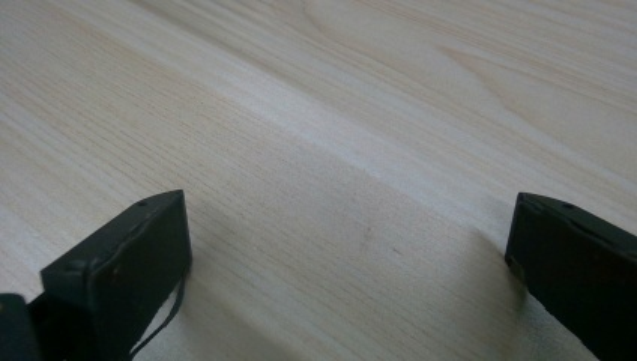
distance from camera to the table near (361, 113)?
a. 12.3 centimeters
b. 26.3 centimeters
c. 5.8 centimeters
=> a
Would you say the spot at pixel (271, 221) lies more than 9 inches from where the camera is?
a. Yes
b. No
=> b
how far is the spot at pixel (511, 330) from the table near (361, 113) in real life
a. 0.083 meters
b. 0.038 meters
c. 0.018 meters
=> a
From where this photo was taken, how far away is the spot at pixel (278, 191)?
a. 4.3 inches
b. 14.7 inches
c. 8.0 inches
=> a
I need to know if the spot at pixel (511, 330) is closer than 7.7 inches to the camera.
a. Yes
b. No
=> a
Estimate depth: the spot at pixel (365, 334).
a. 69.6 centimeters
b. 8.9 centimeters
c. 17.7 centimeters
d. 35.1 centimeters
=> b
